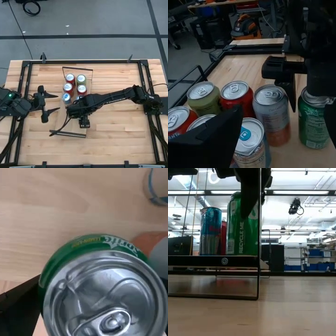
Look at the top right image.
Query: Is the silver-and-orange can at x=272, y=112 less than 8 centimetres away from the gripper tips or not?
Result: Nope.
